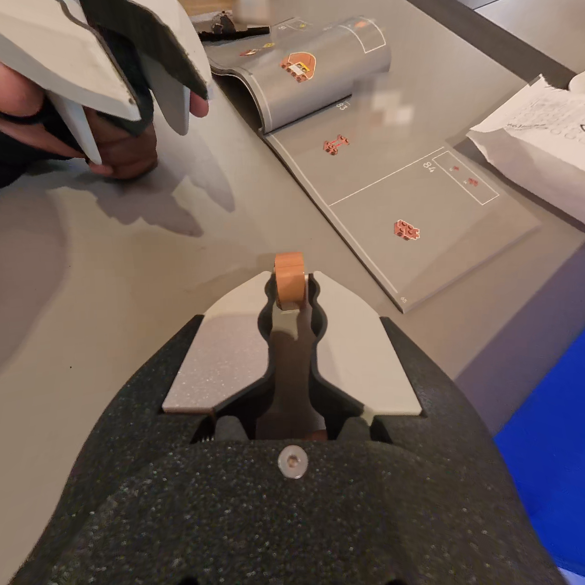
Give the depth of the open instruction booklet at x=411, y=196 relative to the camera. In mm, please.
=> Approximately 188mm.
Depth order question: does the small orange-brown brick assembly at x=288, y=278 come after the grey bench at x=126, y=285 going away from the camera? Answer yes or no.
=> No.
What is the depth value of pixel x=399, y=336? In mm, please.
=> Approximately 87mm.
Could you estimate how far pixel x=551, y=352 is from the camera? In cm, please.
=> Approximately 14.7cm.
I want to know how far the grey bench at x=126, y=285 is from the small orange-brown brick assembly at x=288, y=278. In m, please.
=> Approximately 0.120m.
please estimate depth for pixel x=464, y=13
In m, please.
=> Approximately 0.277m.
